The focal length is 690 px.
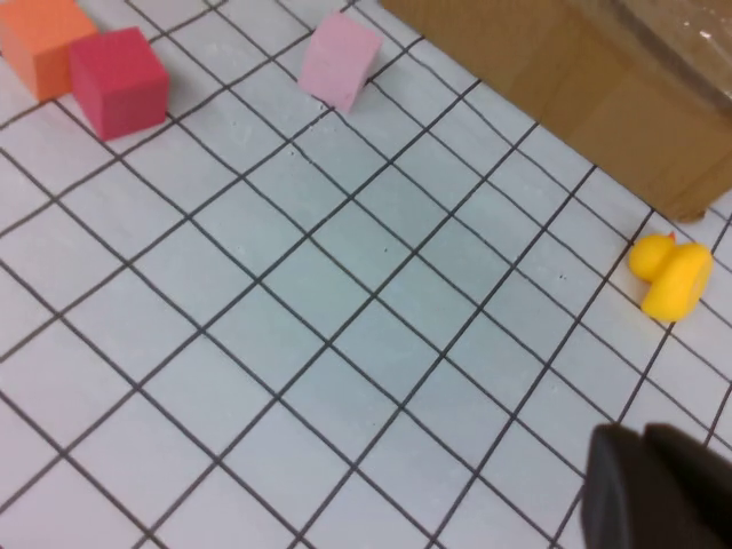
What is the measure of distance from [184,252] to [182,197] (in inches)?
1.28

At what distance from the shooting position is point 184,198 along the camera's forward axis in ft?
1.184

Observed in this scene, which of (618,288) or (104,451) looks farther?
(618,288)

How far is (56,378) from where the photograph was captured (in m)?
0.302

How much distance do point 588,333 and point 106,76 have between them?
0.292 metres

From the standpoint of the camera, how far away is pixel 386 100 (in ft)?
1.437

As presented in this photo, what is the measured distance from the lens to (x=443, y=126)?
17.46 inches

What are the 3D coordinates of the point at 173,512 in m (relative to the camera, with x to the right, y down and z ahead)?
(-0.079, 0.093, 0.291)

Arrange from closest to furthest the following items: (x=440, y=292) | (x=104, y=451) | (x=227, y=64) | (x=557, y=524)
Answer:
1. (x=104, y=451)
2. (x=557, y=524)
3. (x=440, y=292)
4. (x=227, y=64)

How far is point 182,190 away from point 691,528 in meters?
0.320

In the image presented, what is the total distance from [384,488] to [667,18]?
11.17 inches

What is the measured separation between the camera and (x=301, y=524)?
305 millimetres

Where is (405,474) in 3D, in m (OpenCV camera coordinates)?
(0.020, 0.087, 0.330)

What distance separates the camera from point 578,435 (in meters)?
0.369

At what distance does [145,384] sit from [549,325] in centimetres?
22.2

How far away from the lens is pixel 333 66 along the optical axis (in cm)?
40.2

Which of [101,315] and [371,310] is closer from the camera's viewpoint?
[101,315]

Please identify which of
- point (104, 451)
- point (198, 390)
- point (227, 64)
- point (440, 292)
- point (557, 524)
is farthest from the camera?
point (227, 64)

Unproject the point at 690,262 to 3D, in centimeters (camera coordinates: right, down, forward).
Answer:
(18.8, -1.6, 40.2)

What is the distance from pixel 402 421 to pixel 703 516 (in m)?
0.259

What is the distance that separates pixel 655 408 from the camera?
1.291ft

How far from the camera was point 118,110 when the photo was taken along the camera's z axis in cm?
34.8

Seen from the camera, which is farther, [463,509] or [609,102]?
[609,102]
